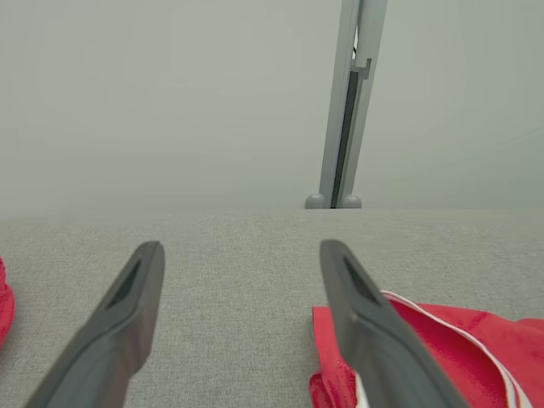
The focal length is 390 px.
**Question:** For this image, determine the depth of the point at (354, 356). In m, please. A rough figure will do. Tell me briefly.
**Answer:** Maybe 0.08 metres.

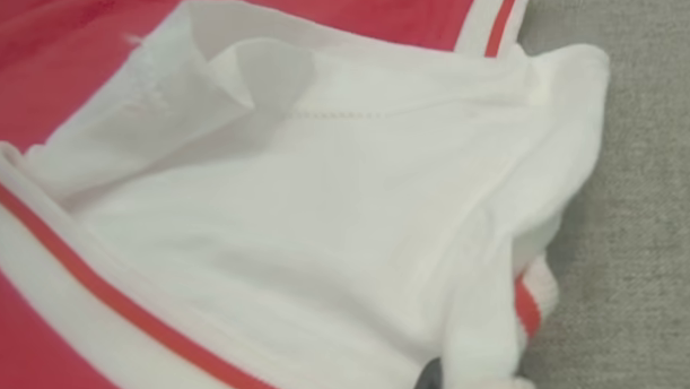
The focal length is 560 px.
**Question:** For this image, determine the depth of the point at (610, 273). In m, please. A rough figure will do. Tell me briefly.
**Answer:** Maybe 0.10 metres.

